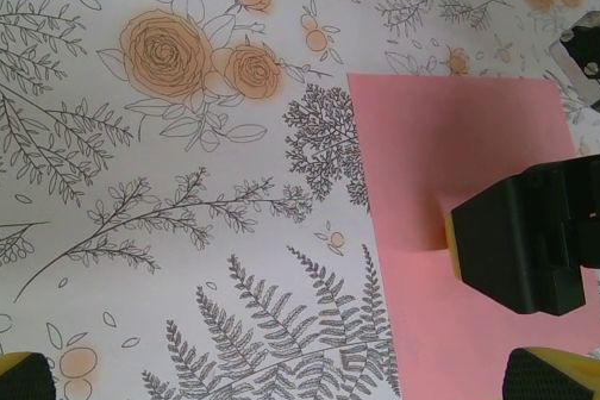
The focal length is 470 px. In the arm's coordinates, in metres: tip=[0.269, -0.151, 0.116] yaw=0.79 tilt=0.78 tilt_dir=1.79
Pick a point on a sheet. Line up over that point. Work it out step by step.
Sheet: pixel (443, 141)
Spot straight below the gripper: (153, 330)
Offset right in the image ≈ 0.165 m
Offset up in the image ≈ 0.098 m
Image right, in the arm's axes = (cos(yaw), sin(yaw)) = (cos(0.79), sin(0.79)) = (0.704, 0.710)
Image up, in the arm's axes = (-sin(yaw), cos(yaw)) = (-0.710, 0.704)
Move = offset right × image right + offset up × image up = 0.165 × (0.704, 0.710) + 0.098 × (-0.710, 0.704) = (0.047, 0.186) m
Target = tip + move = (0.269, -0.151) + (0.047, 0.186) = (0.316, 0.035) m
Length of the move = √(0.047² + 0.186²) = 0.192 m
Lined up before moving (within 0.02 m)? 0.192 ≥ 0.02, so no
